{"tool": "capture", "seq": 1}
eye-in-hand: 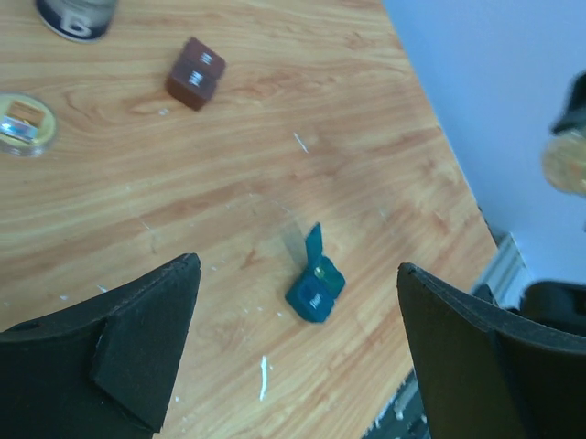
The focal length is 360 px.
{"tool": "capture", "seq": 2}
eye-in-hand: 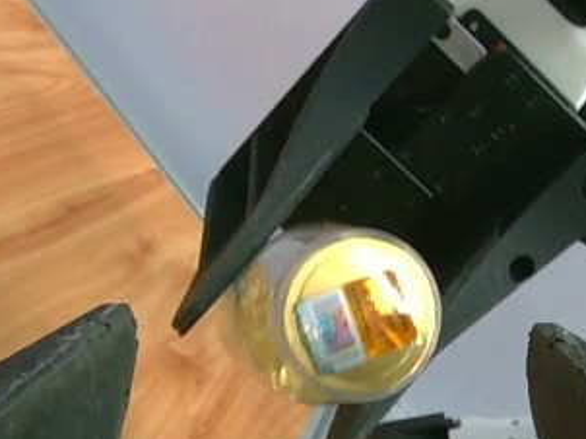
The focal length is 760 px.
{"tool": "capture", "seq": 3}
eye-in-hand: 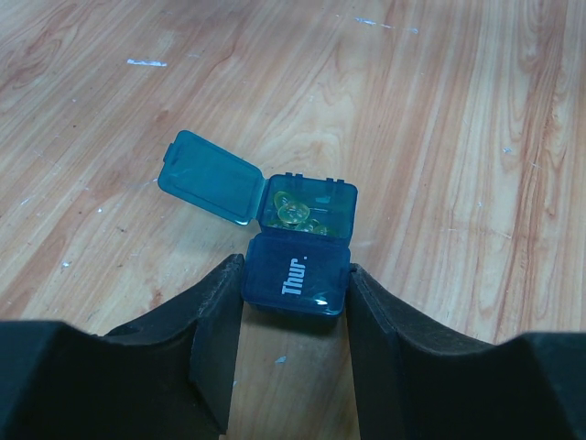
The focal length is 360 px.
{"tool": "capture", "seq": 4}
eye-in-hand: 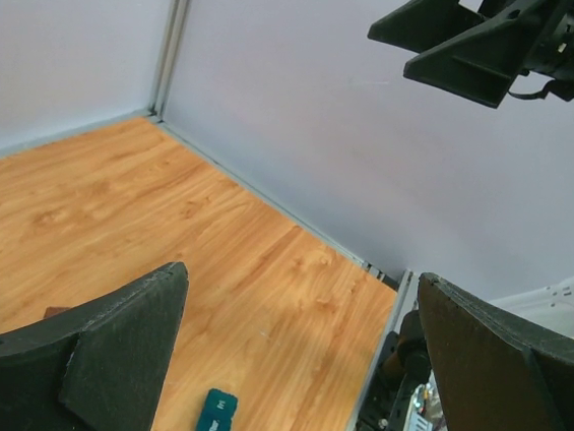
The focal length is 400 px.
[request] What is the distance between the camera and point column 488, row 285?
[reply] 33.0 inches.
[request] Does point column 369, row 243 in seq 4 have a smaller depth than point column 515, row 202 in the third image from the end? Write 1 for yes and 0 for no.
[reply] 0
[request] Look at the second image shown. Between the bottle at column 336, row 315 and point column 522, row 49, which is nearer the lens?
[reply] The bottle at column 336, row 315.
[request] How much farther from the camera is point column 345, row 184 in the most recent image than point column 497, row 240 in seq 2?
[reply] 26.0 inches.
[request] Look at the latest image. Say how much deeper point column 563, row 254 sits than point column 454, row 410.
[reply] 25.1 inches.
